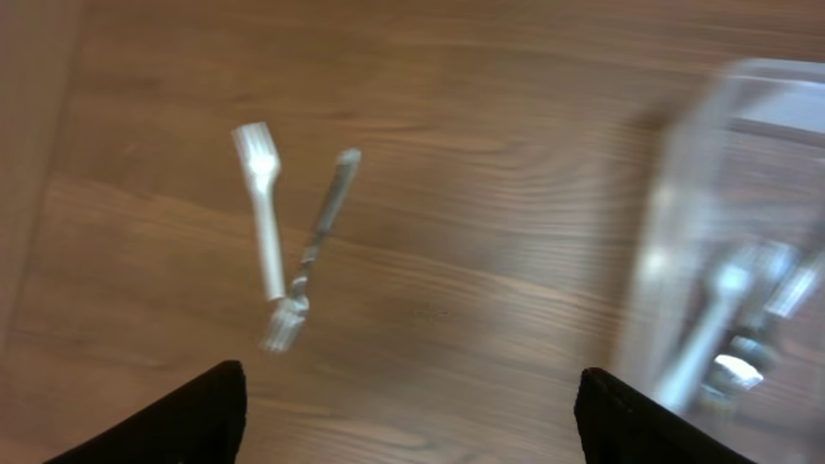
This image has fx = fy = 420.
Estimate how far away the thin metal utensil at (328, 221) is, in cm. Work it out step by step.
Physical size: about 21.0 cm
Endpoints: (274, 351), (358, 151)
Apparent size = sqrt((358 - 274)^2 + (351 - 151)^2) = 217 px
Depth = focal length * physical size / apparent size = 420 * 21.0 / 217 = 40.6 cm
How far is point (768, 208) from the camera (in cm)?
35.6
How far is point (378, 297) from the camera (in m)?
0.395
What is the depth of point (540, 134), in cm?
38.5
